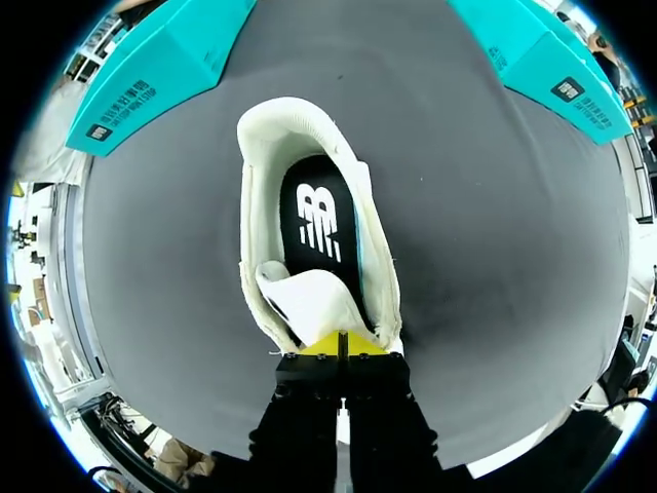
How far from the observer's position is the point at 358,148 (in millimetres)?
188

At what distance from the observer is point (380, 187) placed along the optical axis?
0.189m

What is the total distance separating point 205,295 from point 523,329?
38.4 cm

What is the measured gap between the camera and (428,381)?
0.648 ft

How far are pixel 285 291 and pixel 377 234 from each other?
0.062 metres

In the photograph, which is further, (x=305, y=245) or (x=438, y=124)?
(x=438, y=124)

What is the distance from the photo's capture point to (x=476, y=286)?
0.191 m

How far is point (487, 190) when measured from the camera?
18.5 cm

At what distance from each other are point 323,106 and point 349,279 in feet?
0.578

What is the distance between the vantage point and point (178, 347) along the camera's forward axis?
0.686 feet

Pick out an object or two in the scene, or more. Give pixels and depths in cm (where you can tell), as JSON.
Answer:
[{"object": "tongue", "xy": [309, 302]}, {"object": "insole", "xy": [319, 220], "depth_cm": 15.2}]

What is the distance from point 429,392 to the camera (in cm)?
19.8

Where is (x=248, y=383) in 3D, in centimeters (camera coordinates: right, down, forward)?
(-11.5, 15.7, 20.6)

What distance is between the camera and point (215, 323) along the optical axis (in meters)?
0.203

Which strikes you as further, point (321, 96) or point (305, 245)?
point (321, 96)

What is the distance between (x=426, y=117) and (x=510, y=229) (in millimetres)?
152

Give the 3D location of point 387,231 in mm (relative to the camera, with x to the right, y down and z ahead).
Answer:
(38, -19, 191)

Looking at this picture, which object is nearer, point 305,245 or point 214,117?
point 305,245
